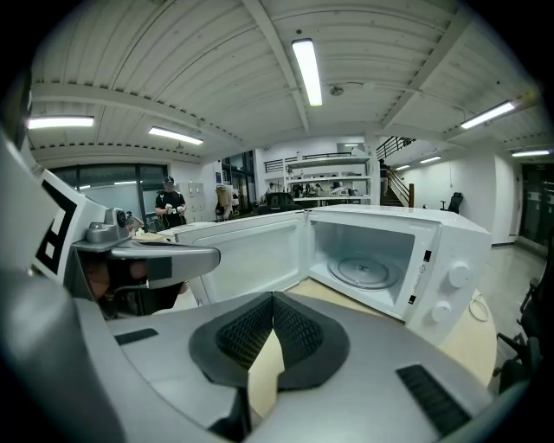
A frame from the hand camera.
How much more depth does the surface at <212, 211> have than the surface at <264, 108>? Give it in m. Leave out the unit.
2.49
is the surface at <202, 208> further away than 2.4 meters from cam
Yes
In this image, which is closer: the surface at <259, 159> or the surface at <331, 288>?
surface at <331, 288>
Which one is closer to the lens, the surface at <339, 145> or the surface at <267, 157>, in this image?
surface at <339, 145>
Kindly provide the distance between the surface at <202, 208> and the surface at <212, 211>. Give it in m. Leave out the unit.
0.58
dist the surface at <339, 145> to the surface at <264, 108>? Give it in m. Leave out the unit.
4.03
